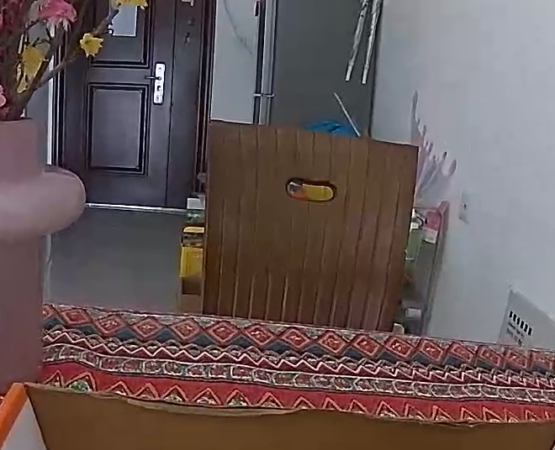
Which is further off, pixel (113, 138) or pixel (504, 119)?
Pixel (113, 138)
how far is it pixel (307, 281) to pixel (108, 176)
Roughly is fine.
~3.7 m
Would you say pixel (150, 159) is behind pixel (401, 85), depth-wise, from the camera's view?
Yes
